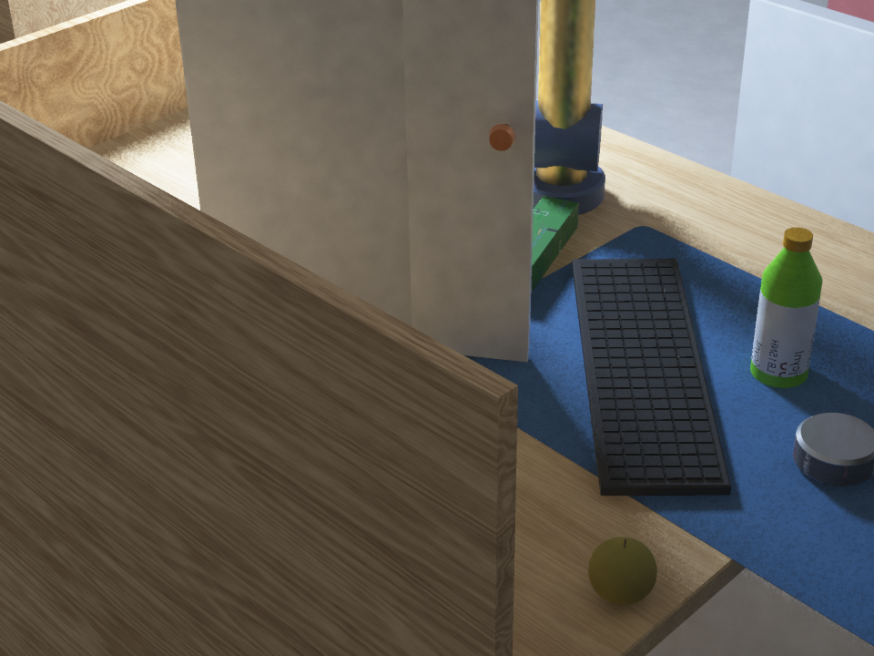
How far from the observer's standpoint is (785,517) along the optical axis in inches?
57.14

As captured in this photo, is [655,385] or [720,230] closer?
[655,385]

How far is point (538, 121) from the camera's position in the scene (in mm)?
1901

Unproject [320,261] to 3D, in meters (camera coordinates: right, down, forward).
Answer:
(-0.130, -0.074, 1.635)

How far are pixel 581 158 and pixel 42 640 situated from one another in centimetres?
92.4

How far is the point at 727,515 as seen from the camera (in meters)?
1.456

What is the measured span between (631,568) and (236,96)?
62.7 cm

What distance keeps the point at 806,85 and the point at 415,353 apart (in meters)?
2.249

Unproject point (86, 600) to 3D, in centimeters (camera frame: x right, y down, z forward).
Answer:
(-40.5, 31.4, 170.0)

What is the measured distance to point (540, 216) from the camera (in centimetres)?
187.1

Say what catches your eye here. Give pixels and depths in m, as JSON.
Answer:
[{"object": "bottle", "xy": [787, 313], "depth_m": 1.573}, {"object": "keyboard", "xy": [645, 381], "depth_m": 1.613}]

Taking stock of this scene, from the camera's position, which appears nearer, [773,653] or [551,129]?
[551,129]

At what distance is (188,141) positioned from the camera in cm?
214.0

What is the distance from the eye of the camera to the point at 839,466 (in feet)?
4.822

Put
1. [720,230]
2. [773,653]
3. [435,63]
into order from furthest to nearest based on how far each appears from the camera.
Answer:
[773,653] → [720,230] → [435,63]

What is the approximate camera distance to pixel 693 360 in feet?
5.392

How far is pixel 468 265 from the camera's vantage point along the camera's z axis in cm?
161.3

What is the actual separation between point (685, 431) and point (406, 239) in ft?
1.204
